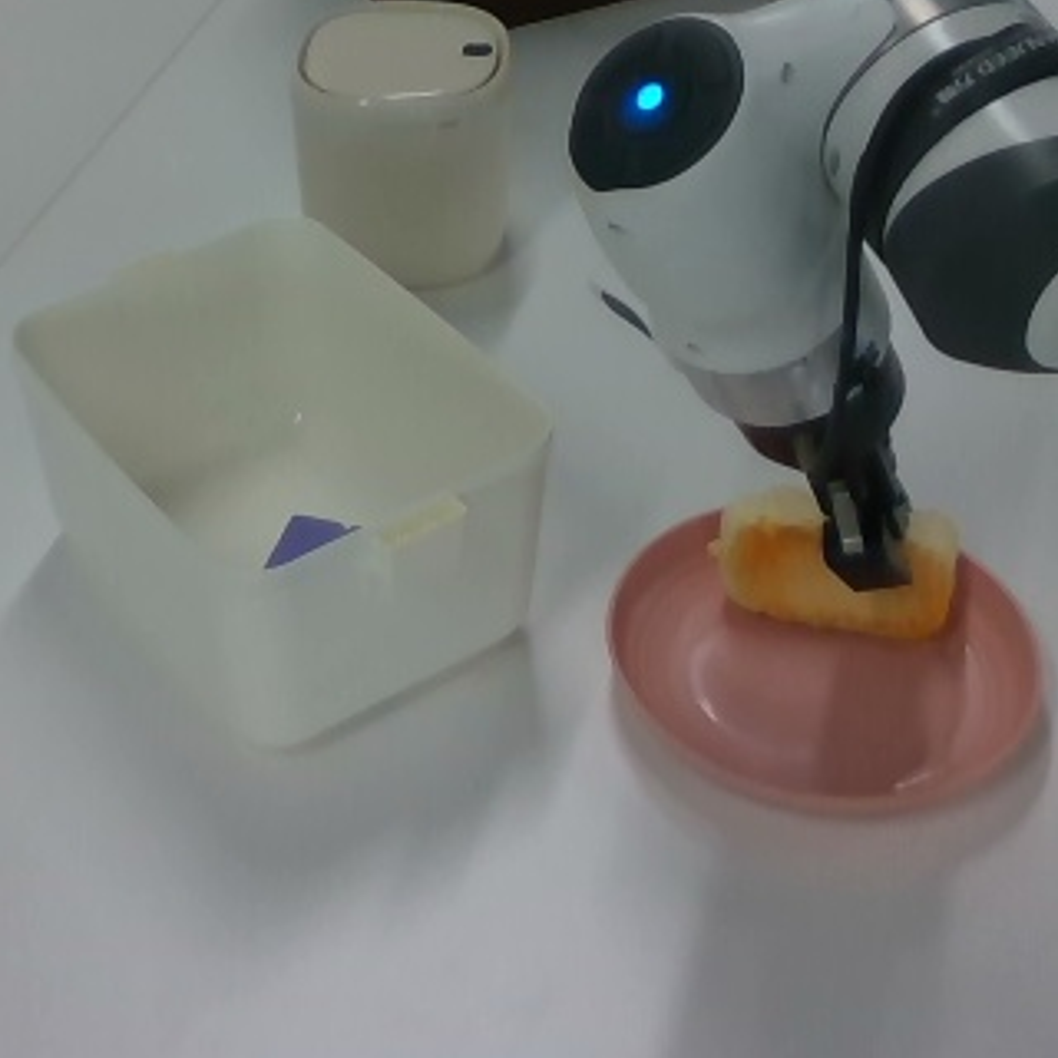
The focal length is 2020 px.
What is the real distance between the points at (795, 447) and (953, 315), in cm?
17.7
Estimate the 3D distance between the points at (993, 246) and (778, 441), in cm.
20.3
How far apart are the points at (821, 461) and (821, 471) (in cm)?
0.9
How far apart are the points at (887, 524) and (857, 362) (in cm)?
13.6
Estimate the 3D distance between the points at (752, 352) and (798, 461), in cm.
10.4
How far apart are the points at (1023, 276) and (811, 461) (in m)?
0.212
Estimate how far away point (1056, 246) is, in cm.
65.5
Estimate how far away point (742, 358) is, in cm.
78.2
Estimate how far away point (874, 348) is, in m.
0.809
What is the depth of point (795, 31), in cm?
71.5
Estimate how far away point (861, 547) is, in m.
0.881
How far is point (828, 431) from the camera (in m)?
0.838
